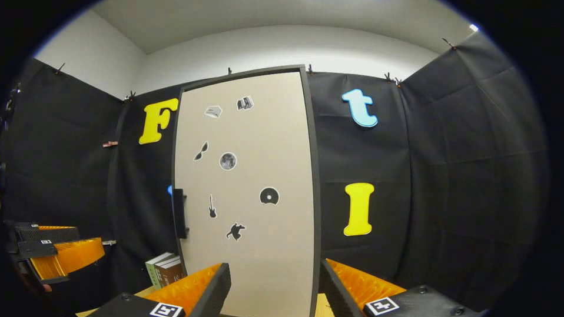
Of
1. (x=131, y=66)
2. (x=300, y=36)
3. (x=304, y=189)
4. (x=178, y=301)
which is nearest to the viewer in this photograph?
(x=178, y=301)

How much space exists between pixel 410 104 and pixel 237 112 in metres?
1.038

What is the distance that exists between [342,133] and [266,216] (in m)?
0.716

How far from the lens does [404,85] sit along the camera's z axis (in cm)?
94.0

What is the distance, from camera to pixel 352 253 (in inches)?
33.78

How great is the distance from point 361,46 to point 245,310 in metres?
1.787

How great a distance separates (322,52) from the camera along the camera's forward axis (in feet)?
3.605

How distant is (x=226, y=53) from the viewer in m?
1.054

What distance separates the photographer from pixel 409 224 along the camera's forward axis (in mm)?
858

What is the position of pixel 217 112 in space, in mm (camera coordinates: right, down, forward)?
(-161, -136, 449)

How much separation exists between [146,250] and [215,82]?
3.114 ft

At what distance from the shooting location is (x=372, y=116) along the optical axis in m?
0.960

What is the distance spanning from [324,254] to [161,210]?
868 mm

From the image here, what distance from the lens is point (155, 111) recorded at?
0.827 metres

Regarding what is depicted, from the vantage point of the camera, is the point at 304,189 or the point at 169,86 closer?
the point at 304,189

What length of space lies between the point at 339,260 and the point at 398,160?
2.338 ft

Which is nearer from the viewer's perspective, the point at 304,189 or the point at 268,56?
the point at 304,189

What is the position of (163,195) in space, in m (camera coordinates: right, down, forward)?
(-0.562, 0.188, 0.756)

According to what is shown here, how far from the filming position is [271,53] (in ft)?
3.537

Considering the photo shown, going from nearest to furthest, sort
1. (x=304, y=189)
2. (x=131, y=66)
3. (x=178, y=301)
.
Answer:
(x=178, y=301), (x=304, y=189), (x=131, y=66)

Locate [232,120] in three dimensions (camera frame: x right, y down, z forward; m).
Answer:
(-0.118, -0.106, 0.442)

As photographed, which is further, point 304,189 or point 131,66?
point 131,66

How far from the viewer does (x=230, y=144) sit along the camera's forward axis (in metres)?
0.431
